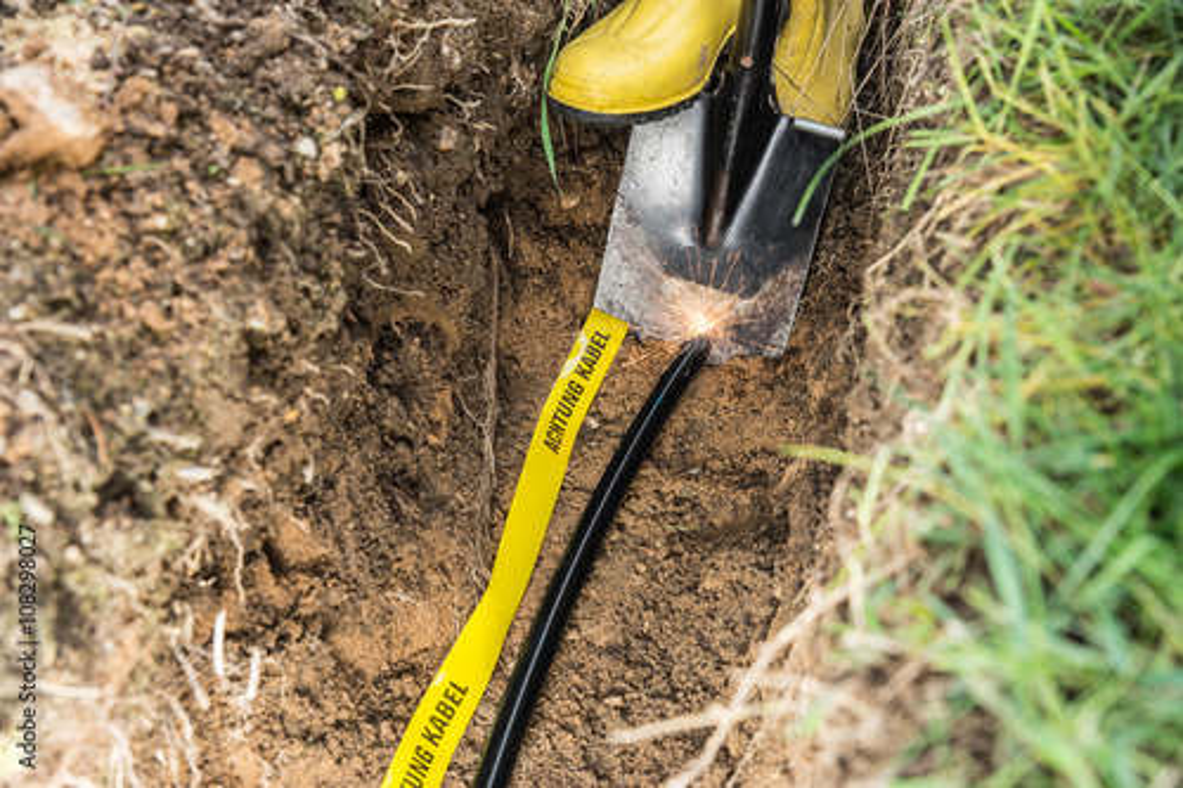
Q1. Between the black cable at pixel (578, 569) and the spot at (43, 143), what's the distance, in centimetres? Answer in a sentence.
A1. The real-world distance between the black cable at pixel (578, 569) and the spot at (43, 143) is approximately 48.1 centimeters.

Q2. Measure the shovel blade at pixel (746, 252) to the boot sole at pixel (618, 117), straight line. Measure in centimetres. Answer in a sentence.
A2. distance from the shovel blade at pixel (746, 252) to the boot sole at pixel (618, 117) is roughly 17.0 centimeters

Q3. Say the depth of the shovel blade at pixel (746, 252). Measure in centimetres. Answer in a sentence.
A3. From the look of it, the shovel blade at pixel (746, 252) is 86.3 centimeters from the camera.

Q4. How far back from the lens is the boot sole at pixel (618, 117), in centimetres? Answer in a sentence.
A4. The camera's distance to the boot sole at pixel (618, 117) comes out to 80.0 centimeters.

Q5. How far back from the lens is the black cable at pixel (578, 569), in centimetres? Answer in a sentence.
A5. Relative to the camera, the black cable at pixel (578, 569) sits at a depth of 78.0 centimeters.

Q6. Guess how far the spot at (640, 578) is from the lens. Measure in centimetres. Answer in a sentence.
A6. The range from the camera to the spot at (640, 578) is 79.4 centimeters.

